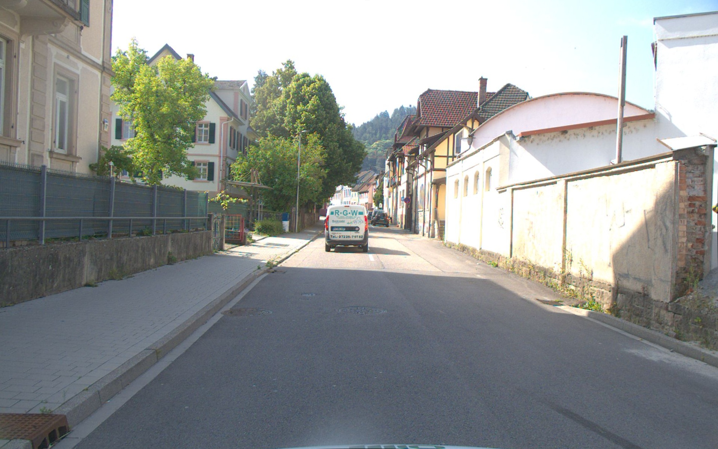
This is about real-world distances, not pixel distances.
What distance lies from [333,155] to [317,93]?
5.91 meters

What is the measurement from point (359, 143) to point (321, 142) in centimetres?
560

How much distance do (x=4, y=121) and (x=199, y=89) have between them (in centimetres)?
3163

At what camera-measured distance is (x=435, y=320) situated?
9.09 m

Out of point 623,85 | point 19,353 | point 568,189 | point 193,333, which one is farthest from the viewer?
point 568,189

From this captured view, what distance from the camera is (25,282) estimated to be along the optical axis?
8356mm

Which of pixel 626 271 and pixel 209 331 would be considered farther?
pixel 626 271

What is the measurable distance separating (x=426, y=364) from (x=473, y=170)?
18.9m

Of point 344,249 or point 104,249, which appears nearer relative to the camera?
point 104,249

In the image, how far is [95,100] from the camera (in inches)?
718

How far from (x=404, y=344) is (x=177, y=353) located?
266 centimetres

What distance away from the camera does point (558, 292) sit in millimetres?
13128

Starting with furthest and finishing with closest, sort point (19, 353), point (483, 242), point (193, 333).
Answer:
point (483, 242) > point (193, 333) > point (19, 353)

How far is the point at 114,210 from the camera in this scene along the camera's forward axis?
38.3 feet

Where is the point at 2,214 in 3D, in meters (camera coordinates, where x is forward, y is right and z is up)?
(8.12, -4.87, 0.09)

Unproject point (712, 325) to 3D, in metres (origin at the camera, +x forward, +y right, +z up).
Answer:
(7.79, 4.48, -1.28)

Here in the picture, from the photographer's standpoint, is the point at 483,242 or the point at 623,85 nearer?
the point at 623,85

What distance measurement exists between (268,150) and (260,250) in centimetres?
1867

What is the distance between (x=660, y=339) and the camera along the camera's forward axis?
8494 millimetres

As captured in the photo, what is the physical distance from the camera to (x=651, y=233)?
9.59m

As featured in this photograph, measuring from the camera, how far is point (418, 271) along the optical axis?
55.0 feet

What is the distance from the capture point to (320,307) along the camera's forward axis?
10.0 metres

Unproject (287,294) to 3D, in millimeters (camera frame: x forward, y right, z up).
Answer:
(11522, -1469, -1339)
